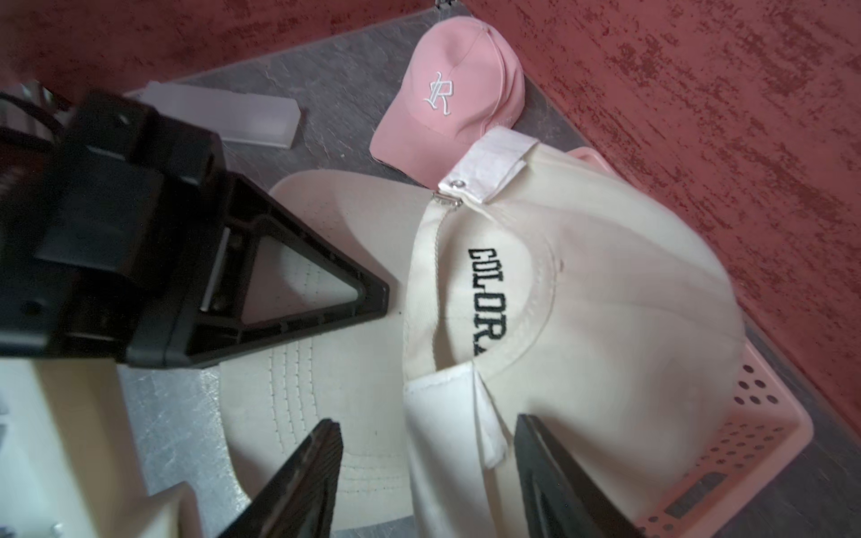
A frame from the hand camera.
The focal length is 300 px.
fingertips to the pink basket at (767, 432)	393 mm.
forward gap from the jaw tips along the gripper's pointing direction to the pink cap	391 mm.
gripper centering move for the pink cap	45 mm right; 98 mm up.
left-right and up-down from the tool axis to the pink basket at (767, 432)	326 mm right; 177 mm down.
